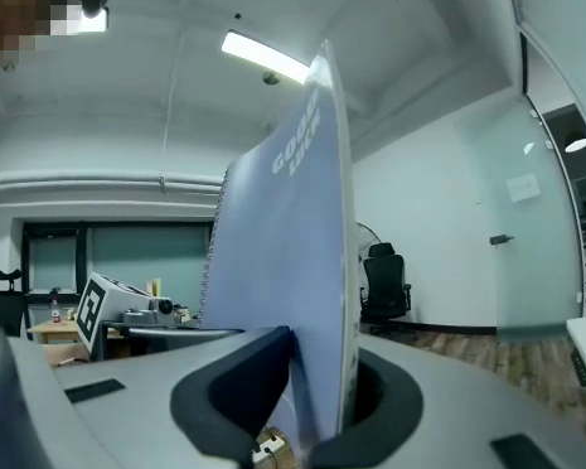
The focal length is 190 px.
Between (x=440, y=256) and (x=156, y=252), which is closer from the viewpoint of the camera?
(x=440, y=256)

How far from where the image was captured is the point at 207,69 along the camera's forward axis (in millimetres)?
1749

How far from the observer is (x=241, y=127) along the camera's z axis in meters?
2.695

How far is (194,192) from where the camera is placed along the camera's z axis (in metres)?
1.950

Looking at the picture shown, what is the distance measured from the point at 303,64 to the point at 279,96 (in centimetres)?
106.3

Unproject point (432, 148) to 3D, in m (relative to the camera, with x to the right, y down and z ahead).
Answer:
(1.613, -1.007, 1.787)

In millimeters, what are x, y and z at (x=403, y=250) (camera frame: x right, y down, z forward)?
(1380, 197, 2157)

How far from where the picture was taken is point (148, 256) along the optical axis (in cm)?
205.6

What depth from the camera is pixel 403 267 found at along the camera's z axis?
2.071m

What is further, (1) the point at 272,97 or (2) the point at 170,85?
(1) the point at 272,97

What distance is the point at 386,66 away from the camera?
6.192ft

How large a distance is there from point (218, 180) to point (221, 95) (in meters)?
1.296

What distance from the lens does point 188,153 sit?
229.5cm

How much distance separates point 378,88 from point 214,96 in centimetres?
234.2

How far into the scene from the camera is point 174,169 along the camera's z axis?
2.201 meters

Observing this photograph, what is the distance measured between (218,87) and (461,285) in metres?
3.675
